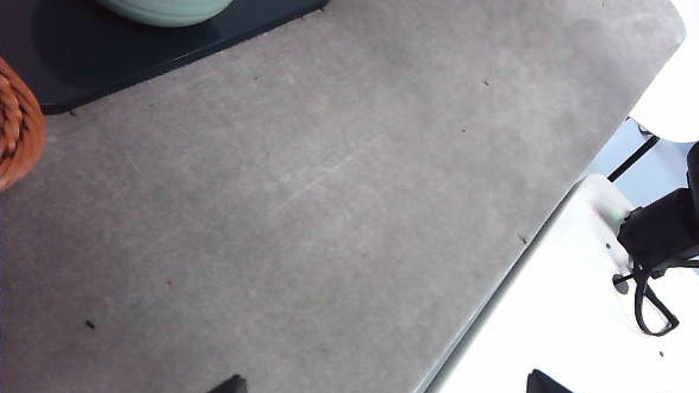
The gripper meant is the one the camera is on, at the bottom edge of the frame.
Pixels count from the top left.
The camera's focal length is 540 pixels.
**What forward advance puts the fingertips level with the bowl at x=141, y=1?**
It's 22.7 cm.

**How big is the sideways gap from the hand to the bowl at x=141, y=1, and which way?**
From here, 13.8 cm to the left.

